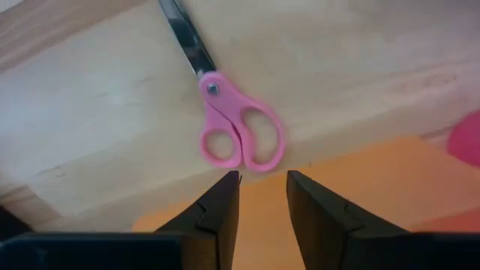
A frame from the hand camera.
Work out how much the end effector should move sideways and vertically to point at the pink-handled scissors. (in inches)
0.8 in to the left / 0.9 in up.
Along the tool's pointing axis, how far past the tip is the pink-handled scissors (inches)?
Around 2.0 in.
